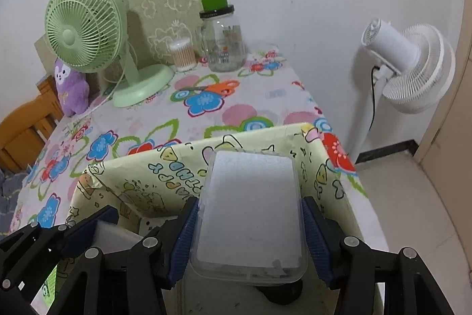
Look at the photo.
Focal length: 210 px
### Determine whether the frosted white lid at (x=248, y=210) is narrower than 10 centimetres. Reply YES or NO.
YES

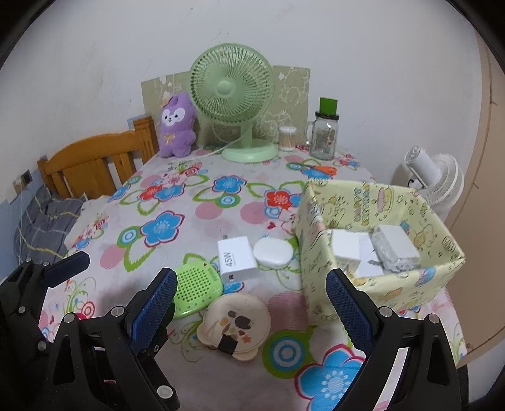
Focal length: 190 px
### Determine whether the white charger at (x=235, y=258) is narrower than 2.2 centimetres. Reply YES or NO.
NO

